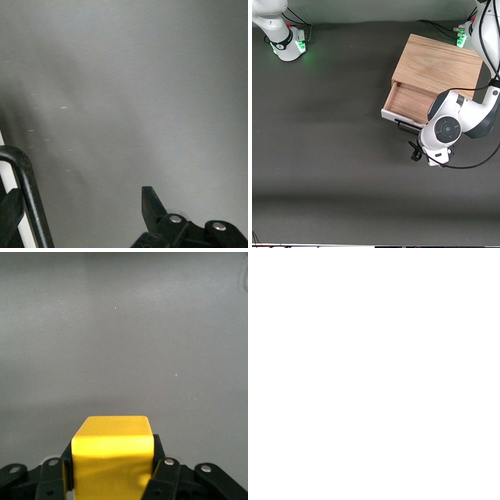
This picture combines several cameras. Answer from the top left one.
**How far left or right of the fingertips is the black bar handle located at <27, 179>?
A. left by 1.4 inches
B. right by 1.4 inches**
A

